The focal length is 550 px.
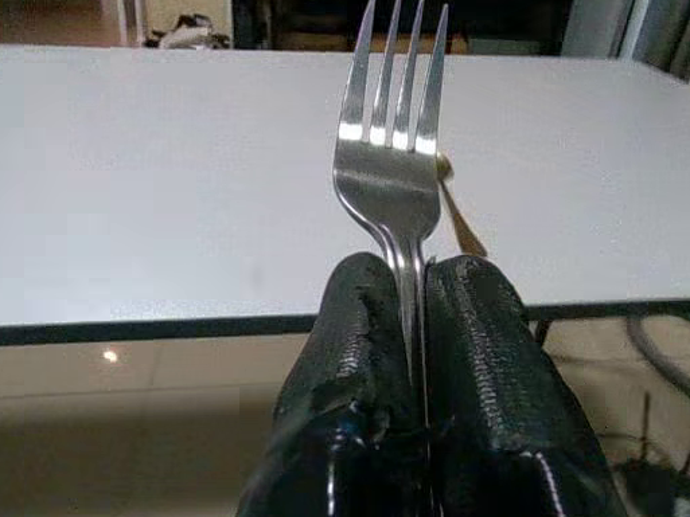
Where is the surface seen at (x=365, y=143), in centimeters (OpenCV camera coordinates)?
(0.5, -2.8, 13.1)

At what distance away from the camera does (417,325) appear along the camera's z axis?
9.2 centimetres

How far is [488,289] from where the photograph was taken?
8.1cm

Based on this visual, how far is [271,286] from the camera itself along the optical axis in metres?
0.351

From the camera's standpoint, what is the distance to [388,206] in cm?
11.4

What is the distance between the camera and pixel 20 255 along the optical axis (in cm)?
36.6

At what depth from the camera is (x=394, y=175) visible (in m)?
0.122

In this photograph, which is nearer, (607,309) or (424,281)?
(424,281)

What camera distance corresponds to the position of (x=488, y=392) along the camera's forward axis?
62 mm

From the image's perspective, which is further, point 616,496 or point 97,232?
point 97,232

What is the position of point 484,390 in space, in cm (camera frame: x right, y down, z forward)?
(1.6, 1.5, 6.2)

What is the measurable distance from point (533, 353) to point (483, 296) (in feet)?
0.043

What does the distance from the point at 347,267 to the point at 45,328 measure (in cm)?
28.5

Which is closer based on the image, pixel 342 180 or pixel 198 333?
pixel 342 180

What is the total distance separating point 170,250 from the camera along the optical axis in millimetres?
379

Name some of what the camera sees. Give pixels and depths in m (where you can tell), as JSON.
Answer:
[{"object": "silver fork", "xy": [393, 141], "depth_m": 0.132}, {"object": "spoon", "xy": [456, 215]}]

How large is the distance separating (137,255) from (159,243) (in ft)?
0.060

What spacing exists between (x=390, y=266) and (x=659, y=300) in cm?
33.2
